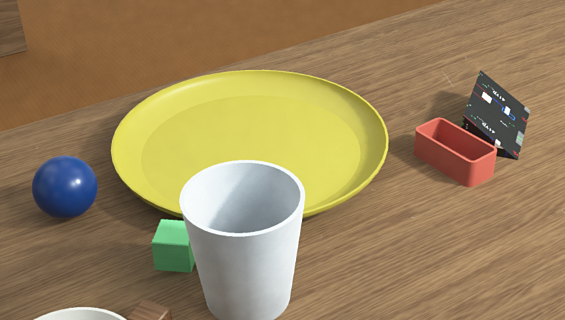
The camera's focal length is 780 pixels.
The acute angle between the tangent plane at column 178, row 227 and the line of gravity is 90 deg.
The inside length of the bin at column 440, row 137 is 72 mm.
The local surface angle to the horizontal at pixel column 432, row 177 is 0 deg.
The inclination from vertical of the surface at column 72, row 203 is 2 deg.
